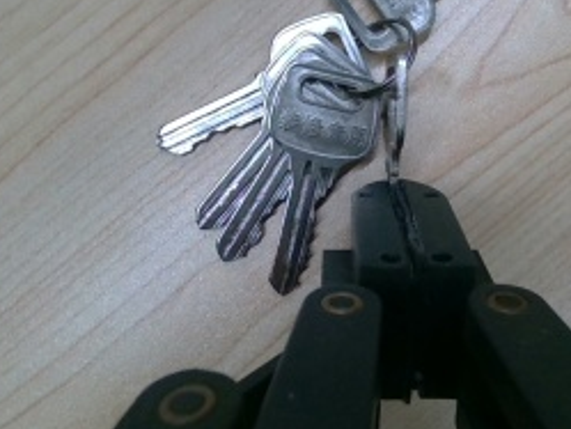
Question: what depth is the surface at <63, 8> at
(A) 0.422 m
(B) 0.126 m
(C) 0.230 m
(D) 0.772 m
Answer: (B) 0.126 m

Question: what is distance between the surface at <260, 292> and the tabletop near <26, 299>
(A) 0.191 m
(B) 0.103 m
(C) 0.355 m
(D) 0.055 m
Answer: (D) 0.055 m

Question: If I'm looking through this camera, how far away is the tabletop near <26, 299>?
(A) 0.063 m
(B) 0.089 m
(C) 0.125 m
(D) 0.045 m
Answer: (C) 0.125 m

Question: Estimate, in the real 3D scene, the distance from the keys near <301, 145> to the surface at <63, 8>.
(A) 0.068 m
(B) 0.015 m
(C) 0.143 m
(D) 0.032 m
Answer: (A) 0.068 m

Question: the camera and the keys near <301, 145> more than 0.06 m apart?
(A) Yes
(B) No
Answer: (A) Yes

